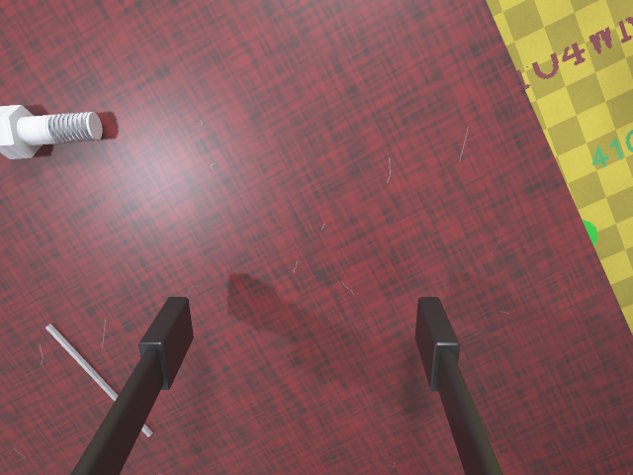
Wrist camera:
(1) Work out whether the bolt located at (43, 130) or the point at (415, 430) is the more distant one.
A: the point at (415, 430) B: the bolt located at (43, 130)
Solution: A
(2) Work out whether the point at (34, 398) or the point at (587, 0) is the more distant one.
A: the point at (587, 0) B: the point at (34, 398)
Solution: B
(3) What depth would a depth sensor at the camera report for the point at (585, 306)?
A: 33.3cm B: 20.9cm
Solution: B
